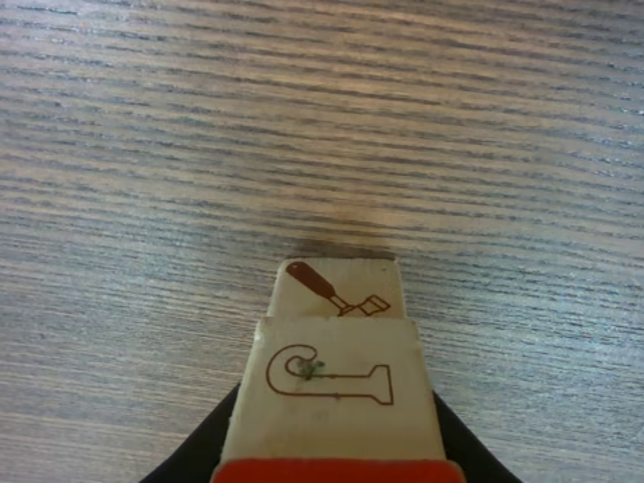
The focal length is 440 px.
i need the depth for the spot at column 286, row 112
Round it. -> about 9 cm
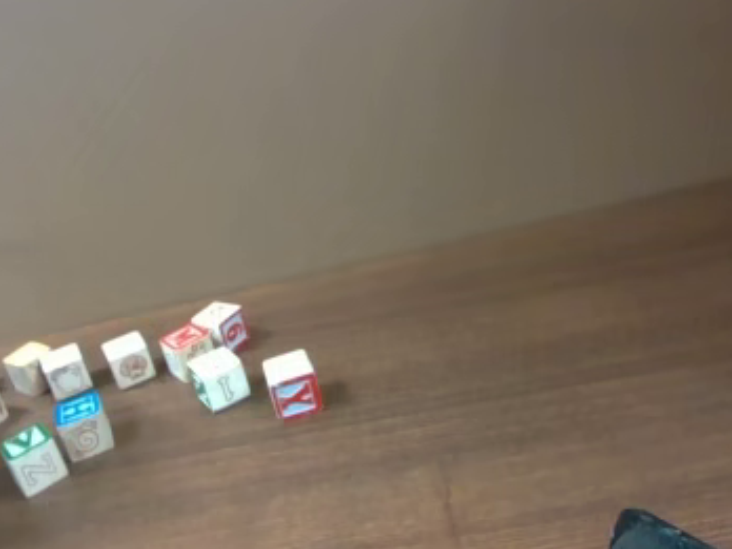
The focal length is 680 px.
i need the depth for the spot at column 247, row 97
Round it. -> about 57 cm
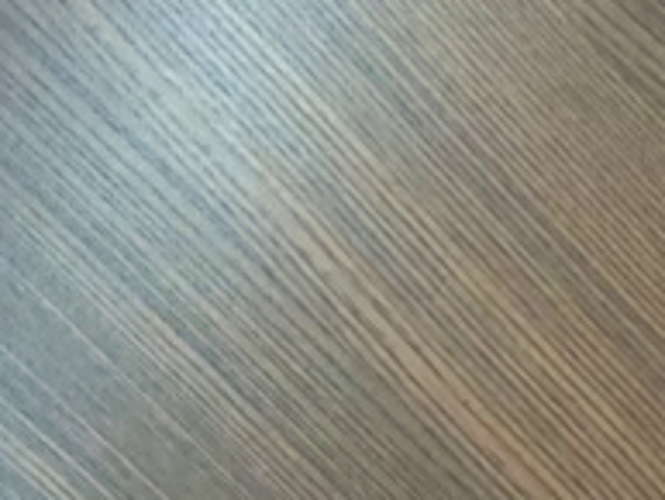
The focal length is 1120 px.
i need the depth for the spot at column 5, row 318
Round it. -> about 30 cm
